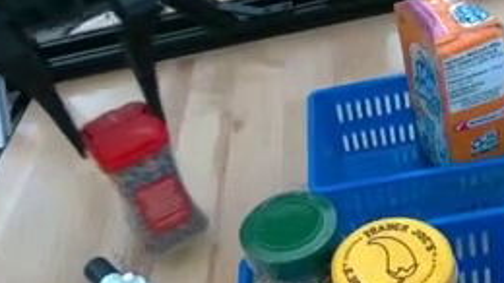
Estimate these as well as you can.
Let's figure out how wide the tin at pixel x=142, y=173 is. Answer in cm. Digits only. 4.0
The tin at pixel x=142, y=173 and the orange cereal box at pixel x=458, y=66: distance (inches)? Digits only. 7.9
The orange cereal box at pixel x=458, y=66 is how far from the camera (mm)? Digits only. 338
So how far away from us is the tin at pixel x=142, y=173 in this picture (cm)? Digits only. 39.4
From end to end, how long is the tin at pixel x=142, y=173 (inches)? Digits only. 3.8
